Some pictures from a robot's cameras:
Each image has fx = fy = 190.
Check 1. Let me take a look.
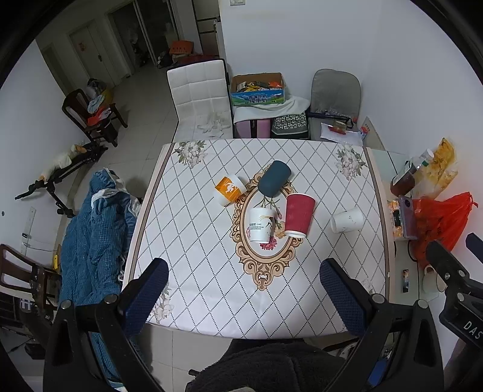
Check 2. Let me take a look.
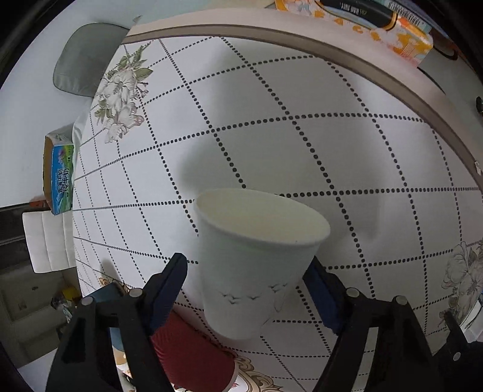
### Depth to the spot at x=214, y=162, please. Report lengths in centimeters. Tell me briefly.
It's 15.8 centimetres away.

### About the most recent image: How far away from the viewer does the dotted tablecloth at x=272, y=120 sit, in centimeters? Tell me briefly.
Close to 13.7 centimetres.

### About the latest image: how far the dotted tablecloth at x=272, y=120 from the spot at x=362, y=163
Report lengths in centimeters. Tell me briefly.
It's about 7.9 centimetres.

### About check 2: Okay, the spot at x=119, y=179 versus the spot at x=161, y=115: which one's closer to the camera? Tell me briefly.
The spot at x=161, y=115 is nearer.

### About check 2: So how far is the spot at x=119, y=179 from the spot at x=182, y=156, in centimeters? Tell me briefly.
Roughly 11.6 centimetres.

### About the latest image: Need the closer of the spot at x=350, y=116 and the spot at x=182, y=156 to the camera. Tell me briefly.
Pretty sure it's the spot at x=350, y=116.

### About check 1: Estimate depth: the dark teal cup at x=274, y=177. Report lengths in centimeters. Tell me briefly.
Around 58.5 centimetres.

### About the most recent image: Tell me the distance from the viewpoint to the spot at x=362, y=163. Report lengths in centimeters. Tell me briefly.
11.8 centimetres from the camera.

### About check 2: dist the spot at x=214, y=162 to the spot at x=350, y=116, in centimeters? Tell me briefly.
About 12.2 centimetres apart.

